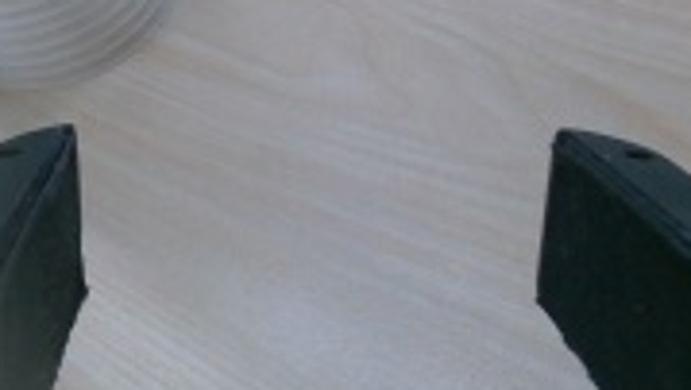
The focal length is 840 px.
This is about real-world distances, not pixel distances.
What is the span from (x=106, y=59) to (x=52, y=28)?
0.019 meters

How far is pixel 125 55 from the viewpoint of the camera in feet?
0.759

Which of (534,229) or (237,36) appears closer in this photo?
(534,229)

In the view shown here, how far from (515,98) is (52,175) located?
0.138m

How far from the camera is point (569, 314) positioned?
0.100m

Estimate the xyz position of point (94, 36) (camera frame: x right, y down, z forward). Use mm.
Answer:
(-69, -43, 222)

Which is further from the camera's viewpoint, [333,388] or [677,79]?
[677,79]

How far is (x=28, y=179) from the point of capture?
84mm

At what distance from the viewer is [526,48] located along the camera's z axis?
0.212 metres

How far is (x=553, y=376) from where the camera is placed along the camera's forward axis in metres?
0.168

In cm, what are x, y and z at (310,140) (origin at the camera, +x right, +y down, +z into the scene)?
(-0.9, -1.3, 20.6)

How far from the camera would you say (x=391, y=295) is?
0.595 ft

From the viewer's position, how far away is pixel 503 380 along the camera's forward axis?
168 millimetres

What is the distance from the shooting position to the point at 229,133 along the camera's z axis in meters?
0.212

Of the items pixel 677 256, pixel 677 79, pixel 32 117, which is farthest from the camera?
pixel 32 117

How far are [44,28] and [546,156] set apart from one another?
0.131 metres

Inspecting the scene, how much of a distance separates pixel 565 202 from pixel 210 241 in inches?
4.39

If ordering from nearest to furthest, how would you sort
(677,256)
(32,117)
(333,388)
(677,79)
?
(677,256), (333,388), (677,79), (32,117)

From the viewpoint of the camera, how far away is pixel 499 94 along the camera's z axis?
205 millimetres

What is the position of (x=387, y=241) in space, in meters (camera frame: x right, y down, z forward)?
(0.009, 0.010, 0.188)

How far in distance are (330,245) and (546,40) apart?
0.075 m

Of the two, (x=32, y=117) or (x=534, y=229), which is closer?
(x=534, y=229)
